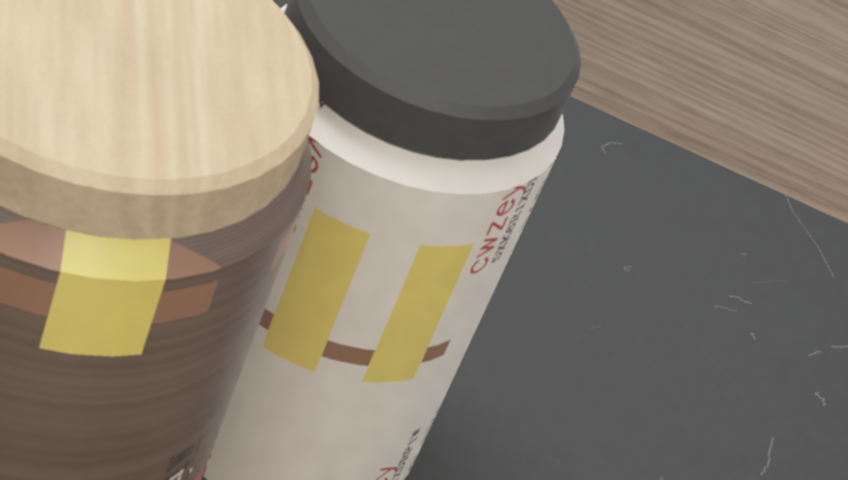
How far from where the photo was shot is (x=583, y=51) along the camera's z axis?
5.919 ft

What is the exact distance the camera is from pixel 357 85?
43.1cm

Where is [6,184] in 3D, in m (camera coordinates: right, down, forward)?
(-0.074, -0.010, 0.377)

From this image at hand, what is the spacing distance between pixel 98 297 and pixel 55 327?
1.1 centimetres

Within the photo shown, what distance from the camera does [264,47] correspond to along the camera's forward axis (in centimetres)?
41.6

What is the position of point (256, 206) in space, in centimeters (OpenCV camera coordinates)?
(-3.1, -0.6, 39.9)

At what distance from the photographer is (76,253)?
0.384 meters

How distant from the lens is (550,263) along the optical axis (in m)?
0.616

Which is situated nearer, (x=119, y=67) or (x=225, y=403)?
(x=119, y=67)

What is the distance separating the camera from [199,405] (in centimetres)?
43.0

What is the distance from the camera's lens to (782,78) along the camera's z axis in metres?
1.871

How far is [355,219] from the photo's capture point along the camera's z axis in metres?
0.445

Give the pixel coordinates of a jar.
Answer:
[396,227]

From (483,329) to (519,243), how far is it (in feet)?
0.136

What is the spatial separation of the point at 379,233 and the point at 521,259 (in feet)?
0.561

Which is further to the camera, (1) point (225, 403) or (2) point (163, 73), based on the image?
(1) point (225, 403)

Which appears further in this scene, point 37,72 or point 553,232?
point 553,232

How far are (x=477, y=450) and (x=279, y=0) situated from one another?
185mm
